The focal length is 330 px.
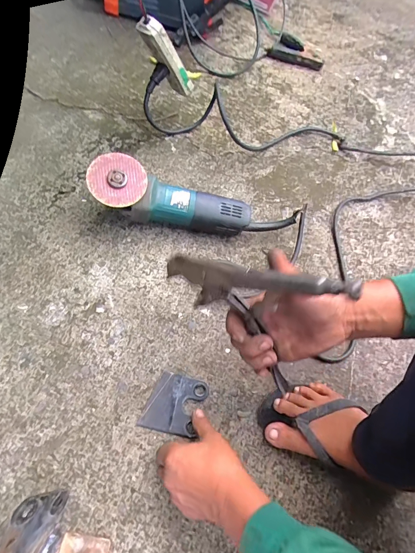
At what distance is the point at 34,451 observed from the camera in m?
0.450

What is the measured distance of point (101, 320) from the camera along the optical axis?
528 mm

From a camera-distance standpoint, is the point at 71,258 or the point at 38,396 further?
the point at 71,258

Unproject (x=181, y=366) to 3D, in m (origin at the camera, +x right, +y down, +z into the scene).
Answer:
(-0.042, 0.142, 0.524)

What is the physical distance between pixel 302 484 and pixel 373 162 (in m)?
0.698

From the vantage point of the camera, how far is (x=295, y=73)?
910 millimetres

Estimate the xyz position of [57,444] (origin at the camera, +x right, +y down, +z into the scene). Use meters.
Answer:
(-0.207, 0.232, 0.457)

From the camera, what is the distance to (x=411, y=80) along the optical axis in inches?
39.36

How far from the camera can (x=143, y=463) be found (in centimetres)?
46.5

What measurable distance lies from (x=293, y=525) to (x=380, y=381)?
1.122 ft

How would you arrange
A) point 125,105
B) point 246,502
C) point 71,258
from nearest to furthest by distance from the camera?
point 246,502 < point 71,258 < point 125,105

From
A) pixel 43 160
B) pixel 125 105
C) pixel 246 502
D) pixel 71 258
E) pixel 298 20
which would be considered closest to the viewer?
pixel 246 502

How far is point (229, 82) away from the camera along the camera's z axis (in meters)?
0.818

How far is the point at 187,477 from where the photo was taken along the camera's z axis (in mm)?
387

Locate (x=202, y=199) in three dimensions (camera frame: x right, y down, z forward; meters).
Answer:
(-0.008, -0.133, 0.576)

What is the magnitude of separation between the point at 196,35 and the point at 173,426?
88.6 centimetres

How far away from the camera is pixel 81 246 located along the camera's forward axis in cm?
56.8

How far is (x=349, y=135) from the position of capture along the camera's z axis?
31.87 inches

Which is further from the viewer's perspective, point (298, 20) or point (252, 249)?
point (298, 20)

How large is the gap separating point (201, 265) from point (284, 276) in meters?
0.098

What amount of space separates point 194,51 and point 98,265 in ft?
2.116

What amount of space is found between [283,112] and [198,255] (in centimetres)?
47.6

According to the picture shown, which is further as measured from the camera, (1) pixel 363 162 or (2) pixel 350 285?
(1) pixel 363 162
